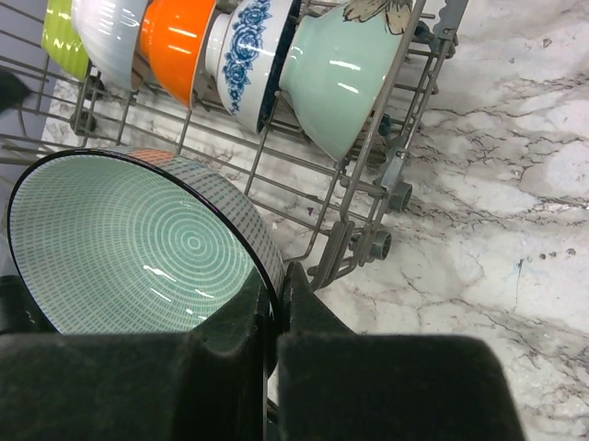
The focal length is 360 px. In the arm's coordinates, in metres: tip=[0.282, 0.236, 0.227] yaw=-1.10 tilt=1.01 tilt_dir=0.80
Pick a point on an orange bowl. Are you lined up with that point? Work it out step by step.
Orange bowl: pixel (175, 27)
Going straight down, the gripper lands at: (347, 261)
Gap right in the picture ~ -0.148 m
Gap up in the picture ~ 0.195 m
Picture right, in the arm's axes = (cos(yaw), sin(yaw)) = (cos(-1.10), sin(-1.10)) = (0.454, -0.891)
Picture up, in the arm's axes = (-sin(yaw), cos(yaw)) = (0.891, 0.454)
Move = gap right * picture right + gap up * picture up = -0.148 * (0.454, -0.891) + 0.195 * (0.891, 0.454) = (0.107, 0.220) m
Goal = tip + move = (0.282, 0.236) + (0.107, 0.220) = (0.389, 0.456) m
Length of the move = sqrt(0.107**2 + 0.220**2) = 0.245 m
Lined up (within 0.02 m)? 0.245 >= 0.02, so no
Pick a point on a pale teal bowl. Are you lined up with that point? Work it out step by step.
Pale teal bowl: pixel (340, 59)
Going straight down, the gripper lands at: (347, 261)
Gap right in the picture ~ 0.000 m
Gap up in the picture ~ 0.123 m
Picture right, in the arm's axes = (cos(yaw), sin(yaw)) = (cos(-1.10), sin(-1.10)) = (0.454, -0.891)
Picture up, in the arm's axes = (-sin(yaw), cos(yaw)) = (0.891, 0.454)
Move = gap right * picture right + gap up * picture up = 0.000 * (0.454, -0.891) + 0.123 * (0.891, 0.454) = (0.110, 0.056) m
Goal = tip + move = (0.282, 0.236) + (0.110, 0.056) = (0.392, 0.292) m
Length of the move = sqrt(0.110**2 + 0.056**2) = 0.123 m
Lined up (within 0.02 m)? 0.123 >= 0.02, so no
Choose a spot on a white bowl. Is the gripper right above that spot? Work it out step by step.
White bowl: pixel (248, 43)
Going straight down, the gripper lands at: (347, 261)
Gap right in the picture ~ -0.069 m
Gap up in the picture ~ 0.154 m
Picture right, in the arm's axes = (cos(yaw), sin(yaw)) = (cos(-1.10), sin(-1.10)) = (0.454, -0.891)
Picture up, in the arm's axes = (-sin(yaw), cos(yaw)) = (0.891, 0.454)
Move = gap right * picture right + gap up * picture up = -0.069 * (0.454, -0.891) + 0.154 * (0.891, 0.454) = (0.106, 0.131) m
Goal = tip + move = (0.282, 0.236) + (0.106, 0.131) = (0.388, 0.367) m
Length of the move = sqrt(0.106**2 + 0.131**2) = 0.169 m
Lined up (within 0.02 m)? 0.169 >= 0.02, so no
